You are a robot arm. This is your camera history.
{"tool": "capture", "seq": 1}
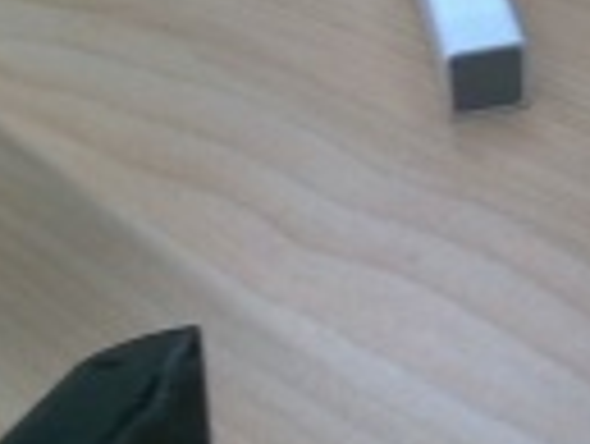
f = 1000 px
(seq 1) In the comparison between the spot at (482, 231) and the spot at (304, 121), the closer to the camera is the spot at (482, 231).
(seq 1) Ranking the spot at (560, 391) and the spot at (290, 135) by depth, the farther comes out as the spot at (290, 135).
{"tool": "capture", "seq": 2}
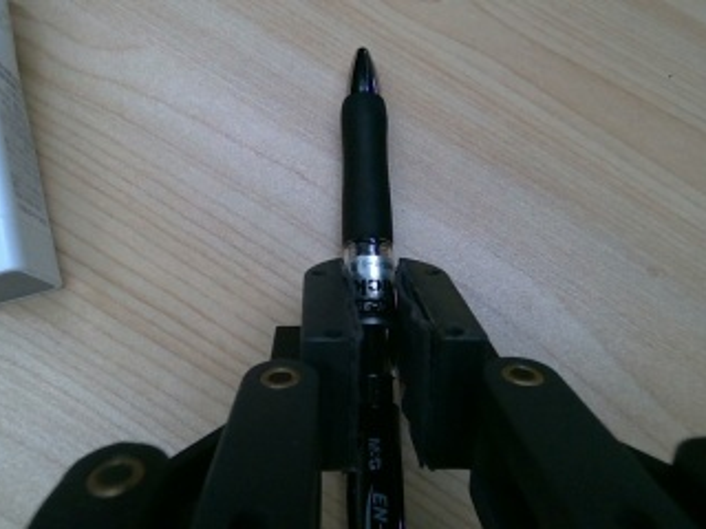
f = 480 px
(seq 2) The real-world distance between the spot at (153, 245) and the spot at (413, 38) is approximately 9.2 centimeters.
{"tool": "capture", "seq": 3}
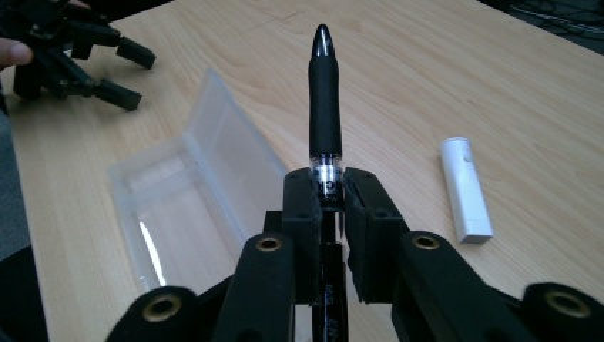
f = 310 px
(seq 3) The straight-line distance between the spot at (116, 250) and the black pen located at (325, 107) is 23.0 centimeters.
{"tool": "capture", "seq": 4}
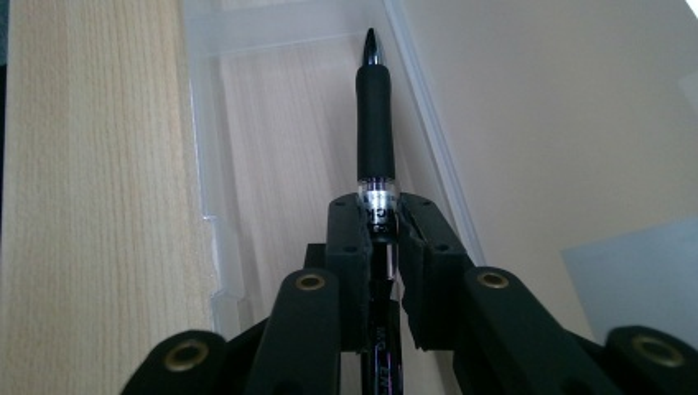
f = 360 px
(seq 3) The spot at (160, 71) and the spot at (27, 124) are 15.0 centimeters apart.
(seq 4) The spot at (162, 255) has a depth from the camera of 11.8 centimeters.
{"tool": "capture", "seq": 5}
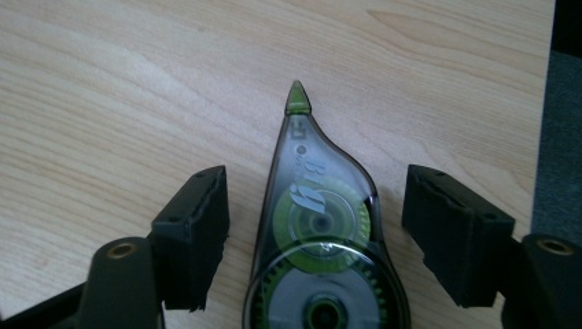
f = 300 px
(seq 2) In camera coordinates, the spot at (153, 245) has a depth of 11.4 centimeters.
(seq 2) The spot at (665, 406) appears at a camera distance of 11.5 centimeters.
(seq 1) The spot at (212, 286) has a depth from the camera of 21.7 centimeters.
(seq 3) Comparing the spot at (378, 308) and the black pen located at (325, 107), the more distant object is the spot at (378, 308).
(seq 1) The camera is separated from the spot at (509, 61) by 22.8 centimeters.
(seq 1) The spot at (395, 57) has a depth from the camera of 26.1 centimeters.
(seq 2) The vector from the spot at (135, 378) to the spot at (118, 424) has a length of 1.0 centimeters.
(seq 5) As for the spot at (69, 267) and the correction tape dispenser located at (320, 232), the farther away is the spot at (69, 267).
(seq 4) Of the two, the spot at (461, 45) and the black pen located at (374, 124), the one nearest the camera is the black pen located at (374, 124).
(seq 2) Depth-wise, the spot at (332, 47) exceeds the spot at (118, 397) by 3.0 centimeters.
